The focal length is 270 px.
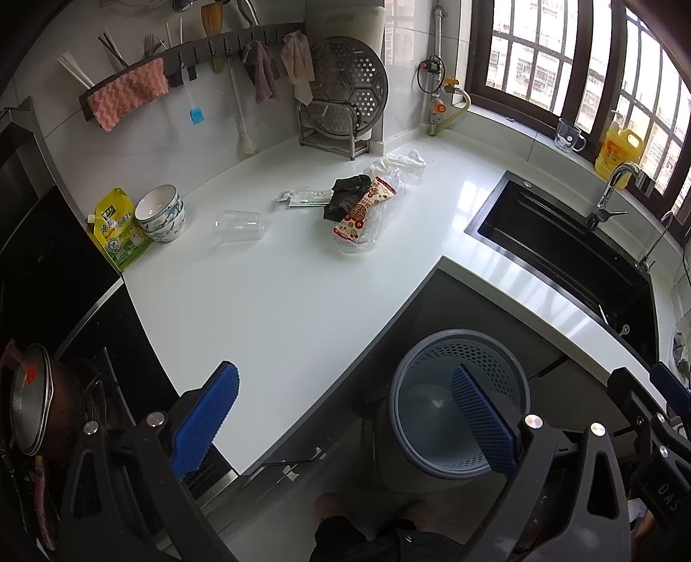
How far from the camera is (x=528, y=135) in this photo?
1.997 feet

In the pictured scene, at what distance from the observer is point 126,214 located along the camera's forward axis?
17.72 inches

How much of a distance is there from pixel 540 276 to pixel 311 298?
18.02 inches

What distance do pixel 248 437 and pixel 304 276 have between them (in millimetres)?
275

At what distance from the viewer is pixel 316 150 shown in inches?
29.75

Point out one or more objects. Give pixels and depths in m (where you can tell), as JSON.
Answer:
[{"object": "clear plastic cup", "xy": [237, 225]}, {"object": "small flat packet", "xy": [302, 199], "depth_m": 0.583}, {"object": "steamer rack", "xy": [345, 95], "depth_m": 0.574}, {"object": "red-and-white snack wrapper", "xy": [365, 208], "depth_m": 0.437}, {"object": "white counter", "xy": [268, 302], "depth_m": 0.421}, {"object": "yellow-green pouch", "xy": [118, 232]}]

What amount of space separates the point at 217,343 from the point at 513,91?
1267mm

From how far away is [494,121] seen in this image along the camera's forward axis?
26.03 inches

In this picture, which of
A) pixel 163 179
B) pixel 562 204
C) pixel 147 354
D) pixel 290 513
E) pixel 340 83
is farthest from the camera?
pixel 290 513

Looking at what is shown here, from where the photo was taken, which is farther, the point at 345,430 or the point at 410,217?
the point at 345,430

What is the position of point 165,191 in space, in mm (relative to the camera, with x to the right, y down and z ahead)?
(-435, -235, 497)

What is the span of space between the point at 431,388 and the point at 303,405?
1.385 ft

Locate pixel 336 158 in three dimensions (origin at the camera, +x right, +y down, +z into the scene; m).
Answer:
(-0.028, -0.382, 0.711)

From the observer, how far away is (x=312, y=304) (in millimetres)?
418

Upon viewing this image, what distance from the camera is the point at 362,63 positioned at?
1.577ft

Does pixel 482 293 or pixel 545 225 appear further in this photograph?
pixel 545 225

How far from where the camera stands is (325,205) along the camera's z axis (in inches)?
20.52

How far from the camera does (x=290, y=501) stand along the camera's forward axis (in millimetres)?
818
